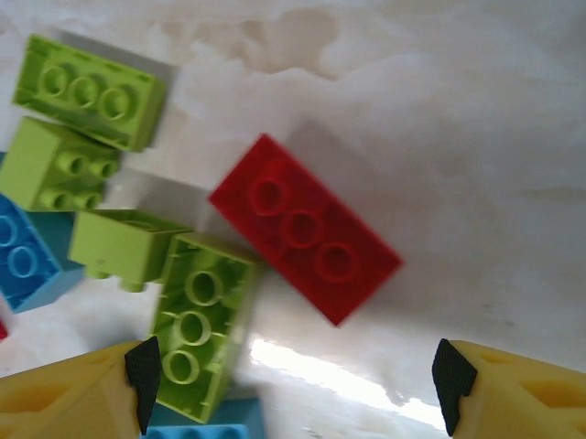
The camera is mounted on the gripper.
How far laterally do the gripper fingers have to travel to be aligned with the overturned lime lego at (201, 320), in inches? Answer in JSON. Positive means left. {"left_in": 1.4}
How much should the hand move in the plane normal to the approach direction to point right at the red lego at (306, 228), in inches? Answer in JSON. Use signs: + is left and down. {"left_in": -0.2, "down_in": -0.6}
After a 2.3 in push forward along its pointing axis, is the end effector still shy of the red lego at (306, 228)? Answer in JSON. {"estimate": false}
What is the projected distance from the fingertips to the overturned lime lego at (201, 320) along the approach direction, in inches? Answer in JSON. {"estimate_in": 1.4}
